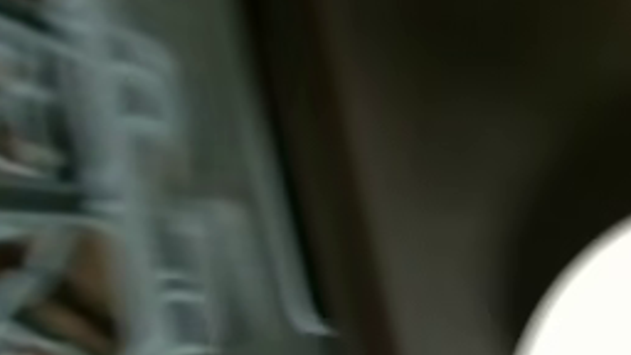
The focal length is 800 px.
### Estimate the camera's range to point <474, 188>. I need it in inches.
Around 9.1in.

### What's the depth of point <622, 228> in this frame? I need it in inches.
About 8.7in.

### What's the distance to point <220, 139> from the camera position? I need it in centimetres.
20.1cm, roughly.

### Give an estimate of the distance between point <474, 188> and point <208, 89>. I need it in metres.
Roughly 0.081m.

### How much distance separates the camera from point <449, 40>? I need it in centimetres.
23.7cm.

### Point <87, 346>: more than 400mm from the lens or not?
no

